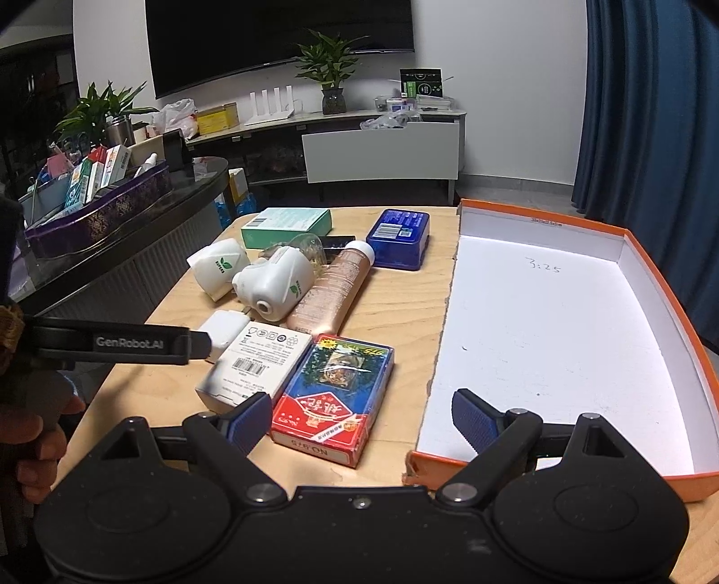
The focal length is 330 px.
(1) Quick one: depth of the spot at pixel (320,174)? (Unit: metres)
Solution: 1.226 m
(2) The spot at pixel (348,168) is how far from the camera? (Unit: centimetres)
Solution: 120.7 cm
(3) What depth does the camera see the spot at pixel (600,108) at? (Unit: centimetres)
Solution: 103.3 cm
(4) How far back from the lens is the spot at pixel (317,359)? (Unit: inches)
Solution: 9.0 in
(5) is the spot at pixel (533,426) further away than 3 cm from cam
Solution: Yes
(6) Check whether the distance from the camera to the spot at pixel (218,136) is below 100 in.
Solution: Yes
